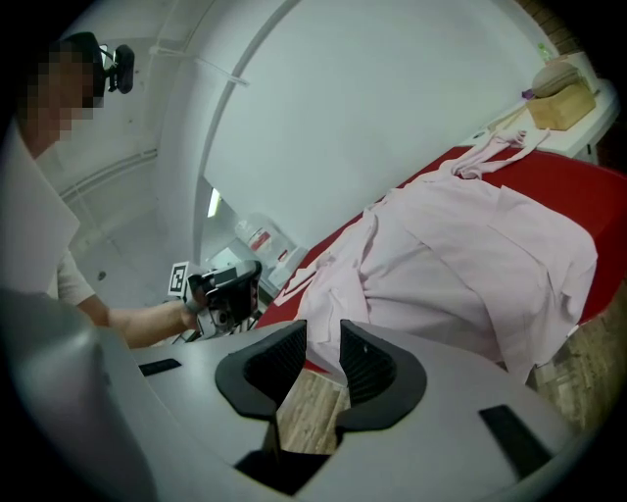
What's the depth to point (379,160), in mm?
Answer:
690 millimetres
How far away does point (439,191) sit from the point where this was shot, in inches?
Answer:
12.8 inches
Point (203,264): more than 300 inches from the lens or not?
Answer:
no
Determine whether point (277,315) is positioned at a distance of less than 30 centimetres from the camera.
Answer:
no
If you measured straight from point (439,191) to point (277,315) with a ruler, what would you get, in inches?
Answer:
27.6 inches
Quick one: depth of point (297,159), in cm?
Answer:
85.3 centimetres
